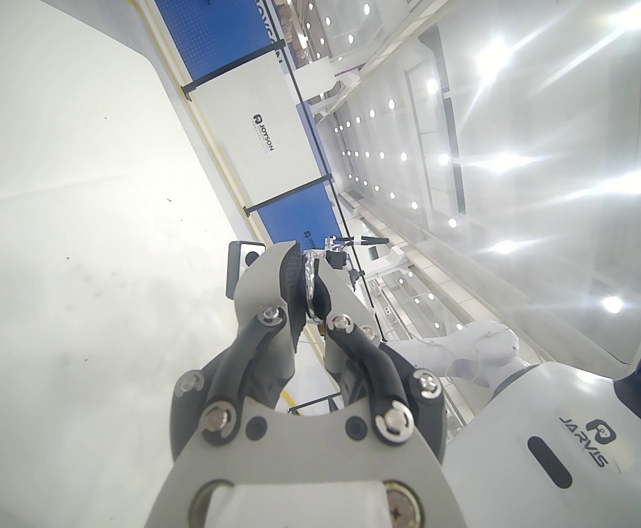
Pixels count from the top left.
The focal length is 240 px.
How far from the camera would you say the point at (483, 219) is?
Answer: 451.8cm
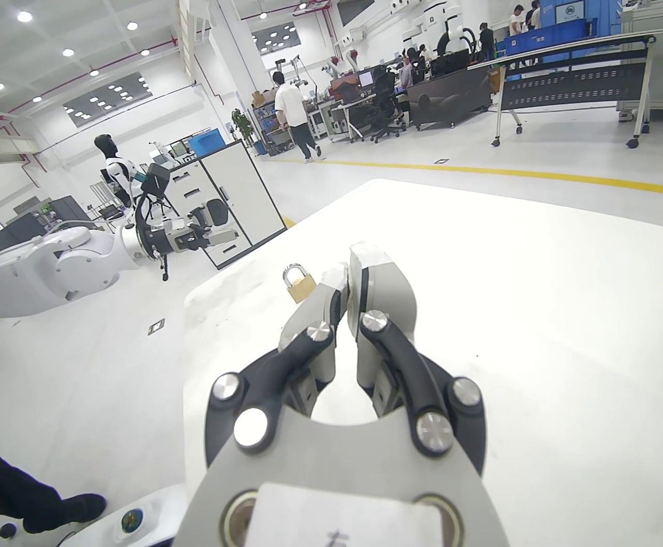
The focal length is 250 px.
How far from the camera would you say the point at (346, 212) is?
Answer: 61.0cm
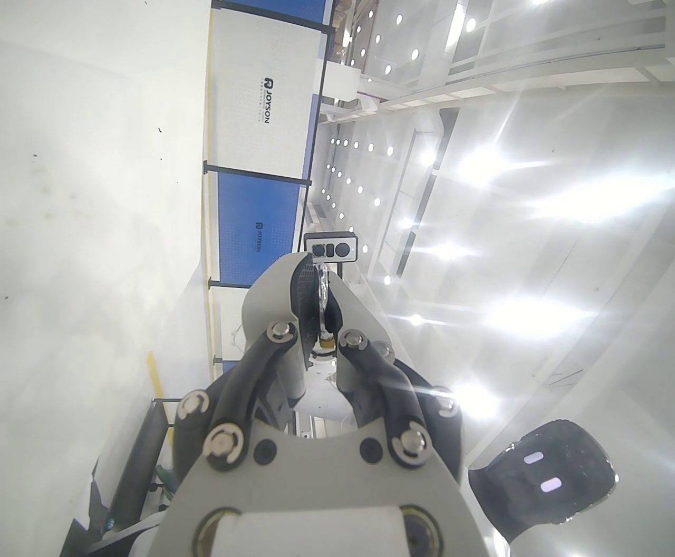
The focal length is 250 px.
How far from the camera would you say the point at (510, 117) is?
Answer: 379.1cm
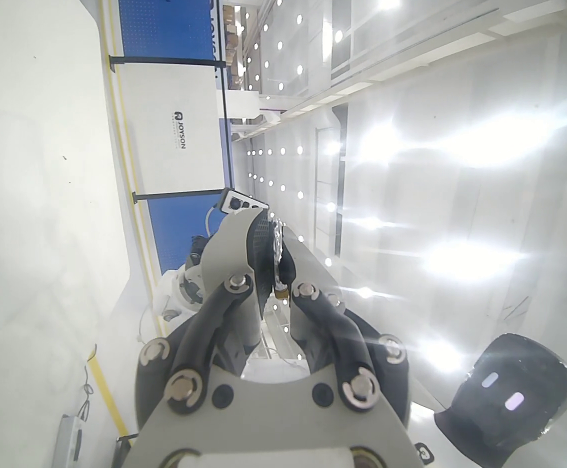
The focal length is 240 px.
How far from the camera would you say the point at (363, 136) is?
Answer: 493.2cm
